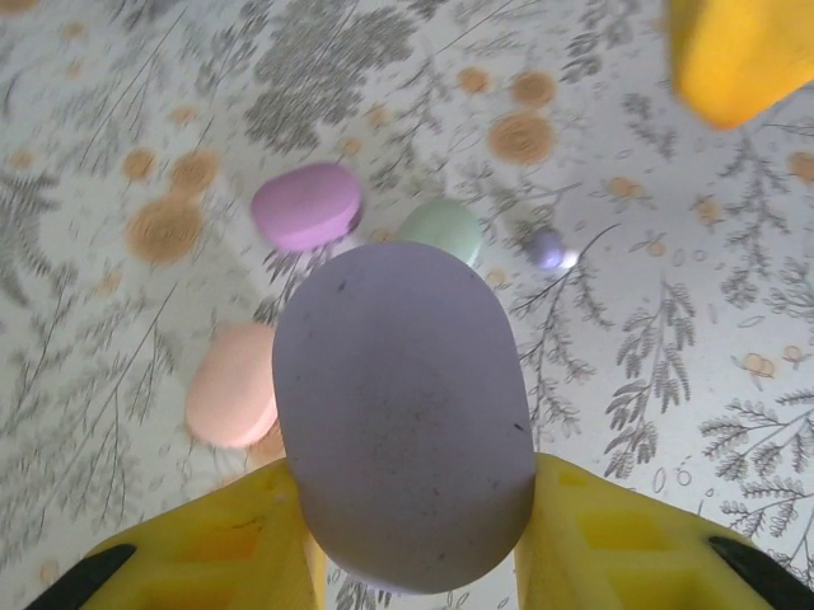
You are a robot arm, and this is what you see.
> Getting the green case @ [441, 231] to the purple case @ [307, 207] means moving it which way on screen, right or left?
left
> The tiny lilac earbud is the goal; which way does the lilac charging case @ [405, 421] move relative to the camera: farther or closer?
farther
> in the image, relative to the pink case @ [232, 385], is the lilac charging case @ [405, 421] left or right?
right
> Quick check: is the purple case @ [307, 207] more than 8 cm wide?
No
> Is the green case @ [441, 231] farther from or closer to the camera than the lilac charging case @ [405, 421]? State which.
farther
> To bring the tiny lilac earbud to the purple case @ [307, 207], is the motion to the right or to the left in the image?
left
